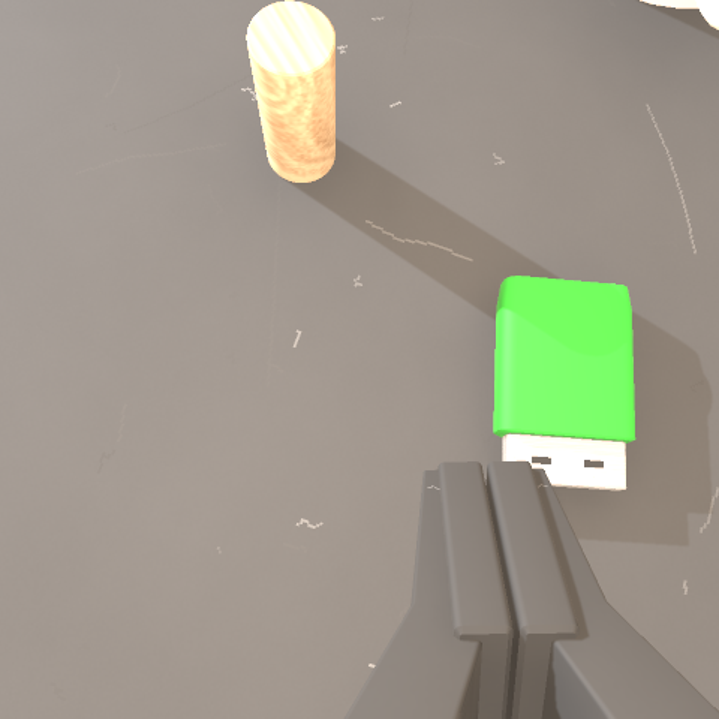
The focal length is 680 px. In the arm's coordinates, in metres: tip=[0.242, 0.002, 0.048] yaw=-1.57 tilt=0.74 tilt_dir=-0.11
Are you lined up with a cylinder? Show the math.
Cylinder: at (295, 87)
Going straight down, the gripper lands at: (410, 522)
Gap right in the picture ≈ -0.027 m
Gap up in the picture ≈ 0.091 m
Picture right, in the arm's axes = (cos(yaw), sin(yaw)) = (cos(-1.57), sin(-1.57)) = (0.001, -1.000)
Picture up, in the arm's axes = (-sin(yaw), cos(yaw)) = (1.000, 0.001)
Move = gap right × picture right + gap up × picture up = -0.027 × (0.001, -1.000) + 0.091 × (1.000, 0.001) = (0.091, 0.027) m
Goal = tip + move = (0.242, 0.002) + (0.091, 0.027) = (0.333, 0.029) m
Distance to move = √(0.091² + 0.027²) = 0.095 m
Lined up (within 0.02 m)? 0.095 ≥ 0.02, so no
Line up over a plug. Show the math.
Plug: at (565, 379)
Going straight down, the gripper lands at: (410, 522)
Gap right in the picture ≈ 0.038 m
Gap up in the picture ≈ 0.033 m
Picture right, in the arm's axes = (cos(yaw), sin(yaw)) = (cos(-1.57), sin(-1.57)) = (0.001, -1.000)
Picture up, in the arm's axes = (-sin(yaw), cos(yaw)) = (1.000, 0.001)
Move = gap right × picture right + gap up × picture up = 0.038 × (0.001, -1.000) + 0.033 × (1.000, 0.001) = (0.033, -0.038) m
Goal = tip + move = (0.242, 0.002) + (0.033, -0.038) = (0.275, -0.036) m
Distance to move = √(0.033² + (-0.038)²) = 0.050 m
Lined up already (within 0.02 m)? 0.050 ≥ 0.02, so no
